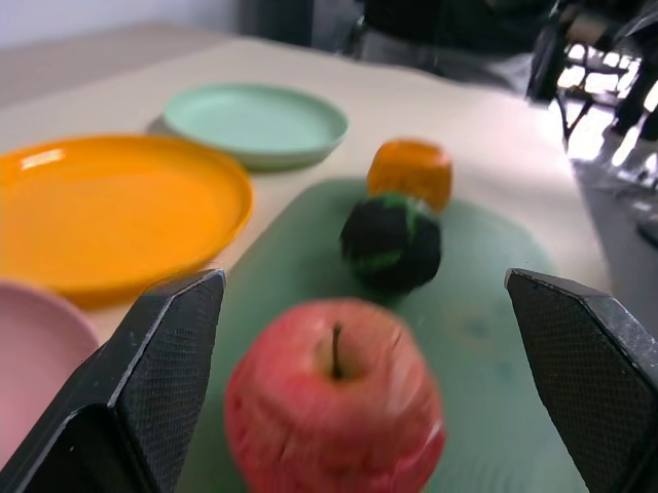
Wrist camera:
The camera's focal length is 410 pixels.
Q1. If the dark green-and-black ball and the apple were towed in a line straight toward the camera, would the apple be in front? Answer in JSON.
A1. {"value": "yes"}

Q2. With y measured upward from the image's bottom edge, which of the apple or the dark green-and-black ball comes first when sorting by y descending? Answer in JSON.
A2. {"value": "the dark green-and-black ball"}

